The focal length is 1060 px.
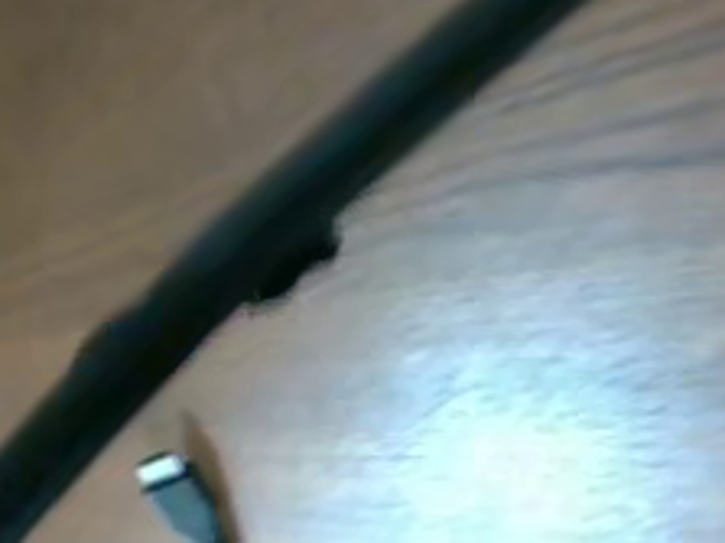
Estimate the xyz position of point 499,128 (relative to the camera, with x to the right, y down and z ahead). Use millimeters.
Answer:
(29, -31, 236)

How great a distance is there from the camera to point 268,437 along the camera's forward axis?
0.347 m

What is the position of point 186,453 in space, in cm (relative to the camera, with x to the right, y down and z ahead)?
(-6.5, 6.7, 38.3)

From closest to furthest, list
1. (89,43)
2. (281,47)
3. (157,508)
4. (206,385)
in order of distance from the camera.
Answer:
1. (281,47)
2. (89,43)
3. (206,385)
4. (157,508)

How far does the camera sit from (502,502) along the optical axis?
0.961 feet

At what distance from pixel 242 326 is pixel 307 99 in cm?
8.9

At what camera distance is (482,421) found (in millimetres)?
283

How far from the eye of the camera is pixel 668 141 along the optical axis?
214 mm

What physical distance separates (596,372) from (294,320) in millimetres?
94

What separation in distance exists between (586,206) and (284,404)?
13.5 centimetres

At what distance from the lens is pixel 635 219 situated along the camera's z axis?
0.227 meters

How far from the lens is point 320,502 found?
13.62 inches

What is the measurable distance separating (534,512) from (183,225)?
0.432 ft

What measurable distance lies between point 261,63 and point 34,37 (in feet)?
0.306

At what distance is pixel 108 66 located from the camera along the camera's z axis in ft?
1.001

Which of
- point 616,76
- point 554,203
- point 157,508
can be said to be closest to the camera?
point 616,76

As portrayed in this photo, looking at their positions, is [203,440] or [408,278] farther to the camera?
[203,440]

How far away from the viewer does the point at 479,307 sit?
0.865 feet

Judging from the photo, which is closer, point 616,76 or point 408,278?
point 616,76

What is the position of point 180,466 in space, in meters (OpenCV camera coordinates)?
(-0.068, 0.073, 0.387)

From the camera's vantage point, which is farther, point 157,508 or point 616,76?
point 157,508

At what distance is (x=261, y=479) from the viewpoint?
1.182 feet

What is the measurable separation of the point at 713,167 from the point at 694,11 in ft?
0.099
